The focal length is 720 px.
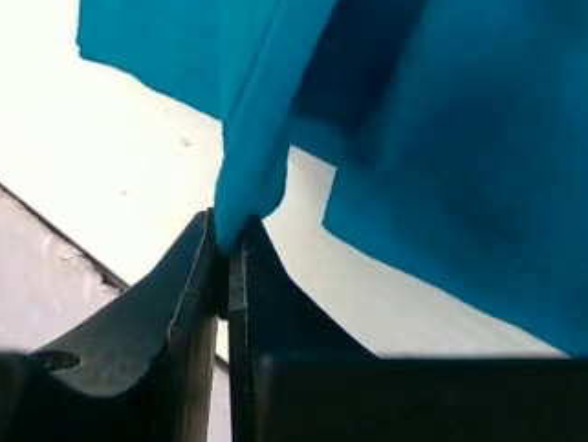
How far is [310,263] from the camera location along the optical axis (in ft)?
0.697

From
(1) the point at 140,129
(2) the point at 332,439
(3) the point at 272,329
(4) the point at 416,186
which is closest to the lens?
(2) the point at 332,439

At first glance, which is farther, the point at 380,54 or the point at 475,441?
the point at 380,54

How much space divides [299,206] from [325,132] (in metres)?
0.028

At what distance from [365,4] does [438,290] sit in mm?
77

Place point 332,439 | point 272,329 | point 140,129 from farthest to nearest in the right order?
point 140,129, point 272,329, point 332,439

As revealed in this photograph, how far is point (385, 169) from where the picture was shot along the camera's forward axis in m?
0.178

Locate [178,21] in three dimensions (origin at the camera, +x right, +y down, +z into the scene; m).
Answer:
(-0.032, -0.056, 0.194)

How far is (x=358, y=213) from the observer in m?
0.188

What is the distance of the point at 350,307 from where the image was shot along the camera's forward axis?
211 mm

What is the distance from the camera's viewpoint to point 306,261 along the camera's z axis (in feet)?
0.698

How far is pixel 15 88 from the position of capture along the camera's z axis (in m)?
0.255

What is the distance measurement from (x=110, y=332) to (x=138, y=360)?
0.036 feet

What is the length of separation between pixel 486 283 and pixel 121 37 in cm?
12.3

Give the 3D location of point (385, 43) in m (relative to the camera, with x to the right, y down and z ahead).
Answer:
(0.022, -0.042, 0.168)

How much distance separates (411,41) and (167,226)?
111 millimetres

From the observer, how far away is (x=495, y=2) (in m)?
0.149

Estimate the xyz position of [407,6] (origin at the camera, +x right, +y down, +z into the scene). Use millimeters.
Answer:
(26, -49, 162)

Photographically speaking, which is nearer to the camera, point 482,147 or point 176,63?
point 482,147

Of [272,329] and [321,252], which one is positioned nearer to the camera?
[272,329]

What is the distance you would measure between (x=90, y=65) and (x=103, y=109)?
15mm

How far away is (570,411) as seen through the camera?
0.033 metres

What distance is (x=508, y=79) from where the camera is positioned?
0.508ft
